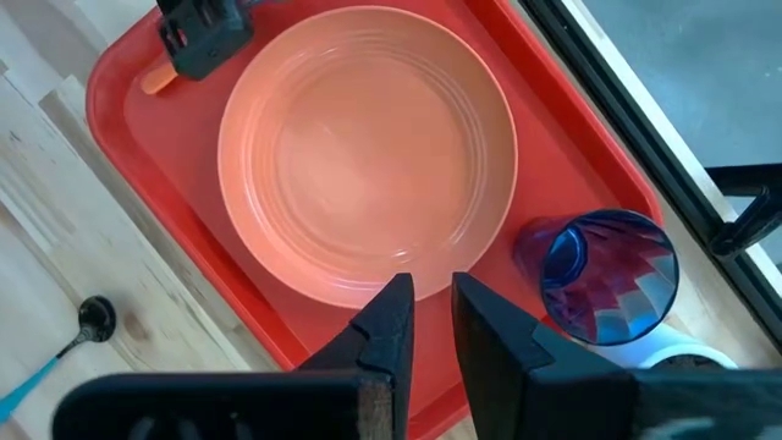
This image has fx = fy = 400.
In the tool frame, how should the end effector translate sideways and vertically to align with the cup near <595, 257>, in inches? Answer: Right by 6.4 in, down by 3.8 in.
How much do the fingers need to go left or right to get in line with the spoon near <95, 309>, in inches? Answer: Left by 11.3 in.
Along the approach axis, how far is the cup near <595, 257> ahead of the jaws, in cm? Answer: 22.1 cm.
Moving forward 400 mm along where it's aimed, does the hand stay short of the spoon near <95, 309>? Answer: No.
